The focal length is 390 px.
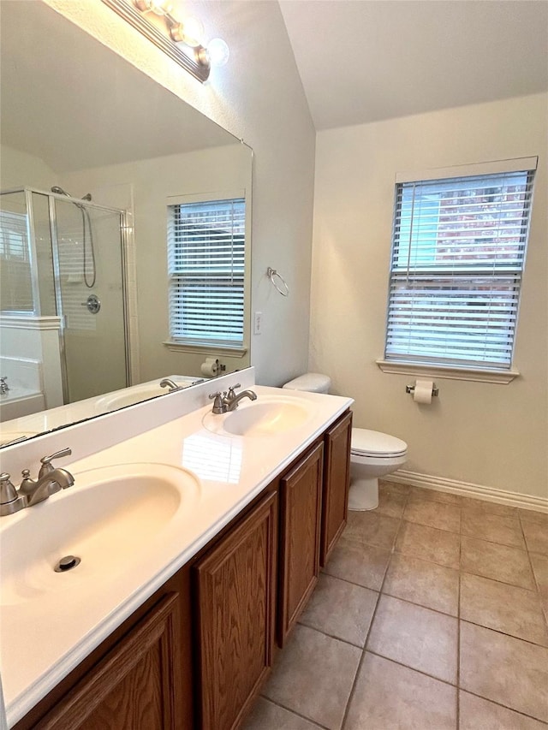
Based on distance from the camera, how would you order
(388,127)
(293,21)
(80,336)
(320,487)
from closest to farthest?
(80,336) < (320,487) < (293,21) < (388,127)

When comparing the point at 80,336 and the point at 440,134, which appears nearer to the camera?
the point at 80,336

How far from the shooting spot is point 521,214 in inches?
89.4

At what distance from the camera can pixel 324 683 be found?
1.34 metres

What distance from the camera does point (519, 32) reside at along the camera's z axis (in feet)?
6.24

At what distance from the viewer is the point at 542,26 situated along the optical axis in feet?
6.11

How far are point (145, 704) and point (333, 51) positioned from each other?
9.11 ft

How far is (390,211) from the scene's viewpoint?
252 centimetres

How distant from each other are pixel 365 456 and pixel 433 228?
1.50 metres

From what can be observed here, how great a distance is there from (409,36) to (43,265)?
2.17 m

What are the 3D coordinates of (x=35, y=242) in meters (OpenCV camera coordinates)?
(-0.60, -0.31, 0.98)

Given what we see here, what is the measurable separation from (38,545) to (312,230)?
2467 mm

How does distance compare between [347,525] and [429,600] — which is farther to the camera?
[347,525]

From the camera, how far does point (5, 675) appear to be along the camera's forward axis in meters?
0.49

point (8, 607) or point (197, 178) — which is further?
point (197, 178)

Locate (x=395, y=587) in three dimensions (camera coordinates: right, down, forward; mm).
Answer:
(561, 1031, 1796)

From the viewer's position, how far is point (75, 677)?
56 centimetres

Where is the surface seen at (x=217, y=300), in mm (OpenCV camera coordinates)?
(-262, -300, 1814)

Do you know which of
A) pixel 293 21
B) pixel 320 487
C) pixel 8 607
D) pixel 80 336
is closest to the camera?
pixel 8 607

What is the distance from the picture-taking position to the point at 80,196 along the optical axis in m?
1.09

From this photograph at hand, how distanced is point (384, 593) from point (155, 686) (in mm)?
1347

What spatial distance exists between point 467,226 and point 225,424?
1.95m

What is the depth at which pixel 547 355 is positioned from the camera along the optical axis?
229cm
